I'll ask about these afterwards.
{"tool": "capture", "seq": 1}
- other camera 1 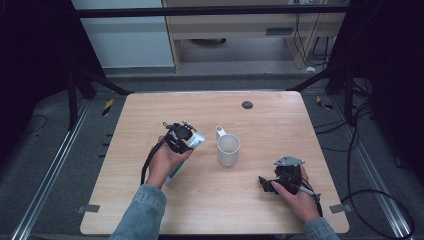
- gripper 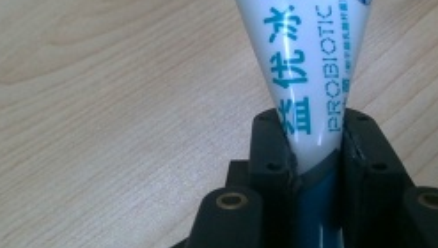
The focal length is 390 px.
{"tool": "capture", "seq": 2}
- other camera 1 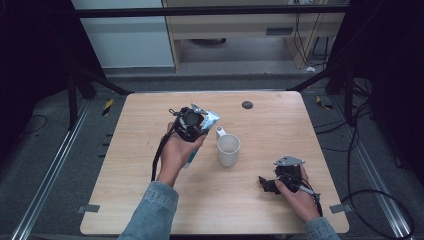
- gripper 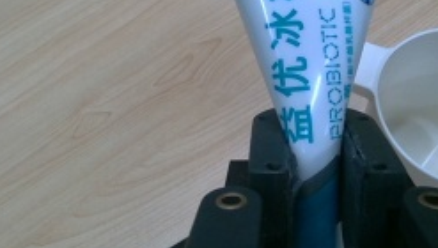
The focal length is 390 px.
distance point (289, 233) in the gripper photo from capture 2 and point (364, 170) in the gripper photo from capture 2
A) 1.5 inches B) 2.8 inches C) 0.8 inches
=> C
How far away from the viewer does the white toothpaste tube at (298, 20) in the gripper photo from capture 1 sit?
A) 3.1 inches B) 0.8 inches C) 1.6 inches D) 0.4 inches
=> A
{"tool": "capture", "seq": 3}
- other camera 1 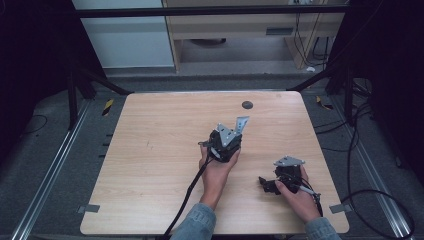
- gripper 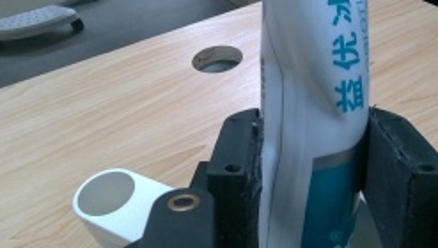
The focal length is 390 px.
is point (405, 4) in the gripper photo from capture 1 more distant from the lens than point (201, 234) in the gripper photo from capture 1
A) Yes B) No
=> A
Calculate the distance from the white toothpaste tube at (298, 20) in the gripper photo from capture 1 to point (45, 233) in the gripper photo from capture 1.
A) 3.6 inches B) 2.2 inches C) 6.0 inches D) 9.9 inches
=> C
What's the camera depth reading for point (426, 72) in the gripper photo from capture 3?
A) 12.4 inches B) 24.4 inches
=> A
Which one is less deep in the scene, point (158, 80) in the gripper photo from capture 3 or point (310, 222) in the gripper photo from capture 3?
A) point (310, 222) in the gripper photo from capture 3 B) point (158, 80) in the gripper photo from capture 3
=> A
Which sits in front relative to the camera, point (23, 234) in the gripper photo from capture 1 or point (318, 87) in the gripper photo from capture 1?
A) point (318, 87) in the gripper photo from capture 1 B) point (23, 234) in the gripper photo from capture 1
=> A
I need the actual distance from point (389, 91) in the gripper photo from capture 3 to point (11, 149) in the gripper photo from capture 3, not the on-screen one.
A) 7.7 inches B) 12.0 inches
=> B
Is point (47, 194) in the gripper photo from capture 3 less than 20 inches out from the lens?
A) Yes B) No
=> A
